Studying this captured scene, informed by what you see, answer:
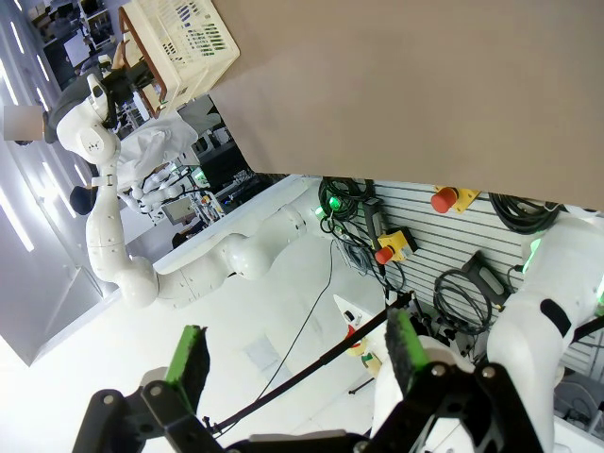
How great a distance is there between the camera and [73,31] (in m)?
4.61

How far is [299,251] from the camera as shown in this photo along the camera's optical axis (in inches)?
84.28

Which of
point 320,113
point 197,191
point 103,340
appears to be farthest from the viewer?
point 197,191

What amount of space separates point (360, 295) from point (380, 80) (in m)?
0.94

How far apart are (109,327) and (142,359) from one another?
0.945 ft

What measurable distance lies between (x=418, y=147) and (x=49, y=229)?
382.5 cm

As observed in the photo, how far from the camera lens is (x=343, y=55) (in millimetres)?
471

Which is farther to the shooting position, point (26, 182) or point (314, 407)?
point (26, 182)

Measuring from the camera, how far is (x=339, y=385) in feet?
8.01

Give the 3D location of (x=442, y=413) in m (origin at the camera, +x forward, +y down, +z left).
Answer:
(0.093, 0.059, -0.047)

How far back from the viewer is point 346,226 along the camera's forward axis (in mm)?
1067

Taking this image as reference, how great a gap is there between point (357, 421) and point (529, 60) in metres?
2.86

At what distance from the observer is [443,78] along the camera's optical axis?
0.35m

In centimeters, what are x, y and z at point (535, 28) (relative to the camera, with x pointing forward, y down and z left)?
(21.7, -19.0, -22.0)

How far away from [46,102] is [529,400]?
6719 mm

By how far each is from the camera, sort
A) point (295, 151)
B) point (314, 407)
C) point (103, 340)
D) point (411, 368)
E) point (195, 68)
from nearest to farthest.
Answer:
1. point (411, 368)
2. point (195, 68)
3. point (295, 151)
4. point (103, 340)
5. point (314, 407)

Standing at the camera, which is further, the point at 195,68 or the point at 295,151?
the point at 295,151

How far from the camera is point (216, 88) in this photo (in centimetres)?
99.2

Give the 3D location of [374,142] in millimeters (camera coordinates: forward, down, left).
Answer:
(545, -153, -126)

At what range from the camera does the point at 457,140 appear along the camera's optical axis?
39.5cm

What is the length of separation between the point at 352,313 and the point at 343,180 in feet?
1.87

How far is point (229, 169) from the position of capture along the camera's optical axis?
2.81m

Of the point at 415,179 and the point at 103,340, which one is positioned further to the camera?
the point at 103,340
